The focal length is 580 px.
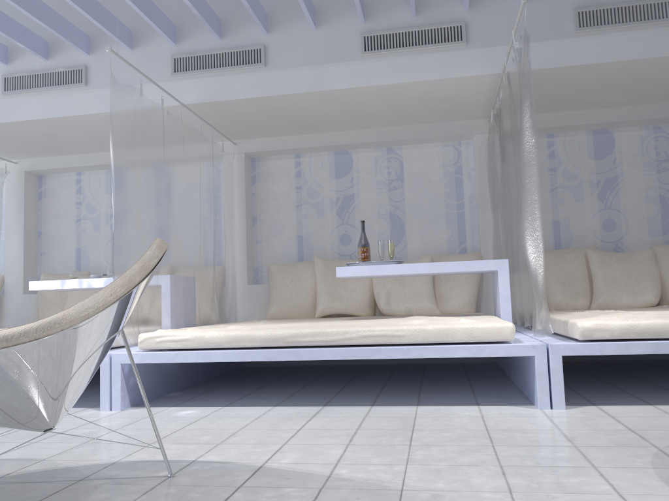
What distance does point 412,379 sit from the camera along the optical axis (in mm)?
3824

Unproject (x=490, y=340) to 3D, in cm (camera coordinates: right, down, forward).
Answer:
(74, 43, 276)

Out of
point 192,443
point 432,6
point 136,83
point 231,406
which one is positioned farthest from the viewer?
point 136,83

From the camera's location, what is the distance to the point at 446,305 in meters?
4.59

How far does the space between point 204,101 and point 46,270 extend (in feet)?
8.80

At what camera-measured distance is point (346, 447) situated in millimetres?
2104

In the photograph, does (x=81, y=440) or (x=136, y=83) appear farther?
(x=136, y=83)

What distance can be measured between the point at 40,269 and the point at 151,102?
2837 mm

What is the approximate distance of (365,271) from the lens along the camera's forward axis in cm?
366

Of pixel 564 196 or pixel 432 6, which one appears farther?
pixel 564 196

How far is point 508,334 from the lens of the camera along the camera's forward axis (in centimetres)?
275

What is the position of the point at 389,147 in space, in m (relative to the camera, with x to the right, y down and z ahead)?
(0.48, -0.91, 5.15)

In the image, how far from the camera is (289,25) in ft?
13.5

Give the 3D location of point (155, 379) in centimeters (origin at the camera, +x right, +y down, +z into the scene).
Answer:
(-105, 76, 341)

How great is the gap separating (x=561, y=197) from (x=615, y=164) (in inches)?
20.2

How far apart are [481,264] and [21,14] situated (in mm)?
3983

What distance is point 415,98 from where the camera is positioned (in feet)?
14.0

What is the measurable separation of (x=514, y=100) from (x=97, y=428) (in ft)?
9.07

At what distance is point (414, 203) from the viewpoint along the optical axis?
506cm

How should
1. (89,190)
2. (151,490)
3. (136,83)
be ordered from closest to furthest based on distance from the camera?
(151,490), (136,83), (89,190)

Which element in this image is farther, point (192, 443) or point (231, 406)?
point (231, 406)

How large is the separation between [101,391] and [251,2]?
8.46 ft

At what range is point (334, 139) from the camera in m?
5.03
